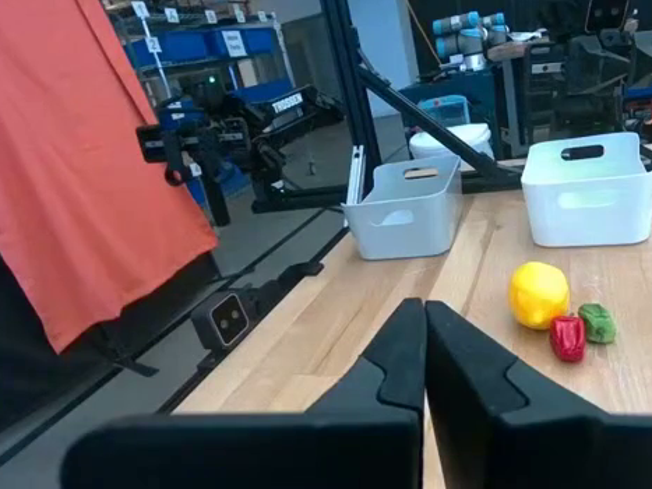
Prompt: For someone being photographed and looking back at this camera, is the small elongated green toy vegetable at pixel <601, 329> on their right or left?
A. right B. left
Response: B.

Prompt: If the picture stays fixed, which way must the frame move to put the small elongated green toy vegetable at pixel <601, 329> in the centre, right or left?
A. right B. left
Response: A.

